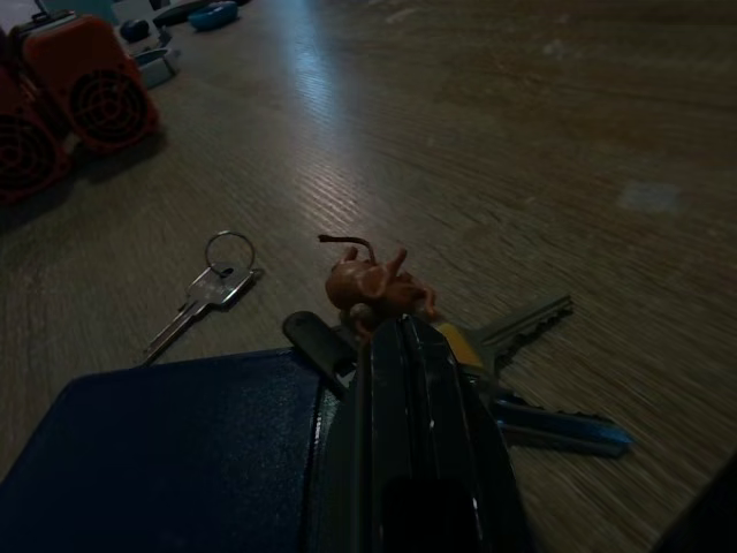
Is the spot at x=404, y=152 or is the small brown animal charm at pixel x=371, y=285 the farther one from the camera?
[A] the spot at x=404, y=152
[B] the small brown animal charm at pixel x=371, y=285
[A] the spot at x=404, y=152
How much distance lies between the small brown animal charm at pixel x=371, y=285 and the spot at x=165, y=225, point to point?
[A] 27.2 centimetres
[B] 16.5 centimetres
[B] 16.5 centimetres
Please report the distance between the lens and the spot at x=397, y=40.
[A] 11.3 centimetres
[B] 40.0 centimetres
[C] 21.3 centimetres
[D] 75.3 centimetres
[B] 40.0 centimetres
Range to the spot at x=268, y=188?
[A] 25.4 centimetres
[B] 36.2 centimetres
[A] 25.4 centimetres
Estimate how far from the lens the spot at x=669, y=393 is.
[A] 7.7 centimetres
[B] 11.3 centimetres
[B] 11.3 centimetres
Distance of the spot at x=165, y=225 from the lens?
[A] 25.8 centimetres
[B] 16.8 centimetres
[A] 25.8 centimetres
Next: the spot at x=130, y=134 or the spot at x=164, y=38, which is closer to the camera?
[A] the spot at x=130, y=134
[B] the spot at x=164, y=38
[A] the spot at x=130, y=134
